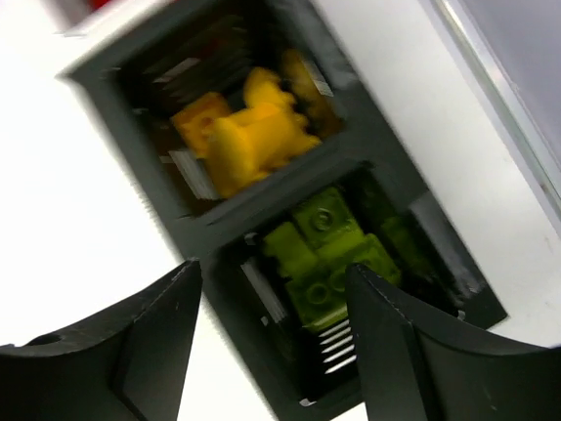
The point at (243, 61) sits 22.3 centimeters from the camera.
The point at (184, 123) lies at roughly 24.5 centimeters from the camera.
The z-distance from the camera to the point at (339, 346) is 20.0 centimeters.
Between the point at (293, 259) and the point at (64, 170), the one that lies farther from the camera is the point at (64, 170).
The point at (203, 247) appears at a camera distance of 15.9 centimeters.
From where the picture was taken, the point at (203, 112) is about 24.5 centimeters away.
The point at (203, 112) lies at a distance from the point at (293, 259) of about 10.9 centimeters.
